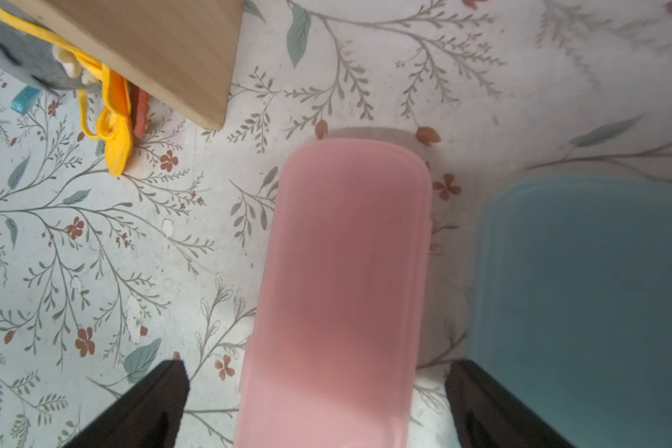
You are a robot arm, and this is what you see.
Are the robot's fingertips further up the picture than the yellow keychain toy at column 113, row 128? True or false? False.
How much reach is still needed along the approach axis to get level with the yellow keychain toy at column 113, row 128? 14.1 cm.
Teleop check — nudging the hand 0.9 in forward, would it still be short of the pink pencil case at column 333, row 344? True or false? True.
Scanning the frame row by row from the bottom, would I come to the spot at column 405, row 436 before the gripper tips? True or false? True.
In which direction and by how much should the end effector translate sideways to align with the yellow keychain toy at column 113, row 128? 14.6 cm to the left.
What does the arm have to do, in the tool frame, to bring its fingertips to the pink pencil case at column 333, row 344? 0.7 cm to the right / 3.0 cm down / 3.9 cm forward.
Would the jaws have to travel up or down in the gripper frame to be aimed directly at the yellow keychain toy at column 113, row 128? Up.
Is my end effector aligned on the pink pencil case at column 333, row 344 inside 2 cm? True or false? False.
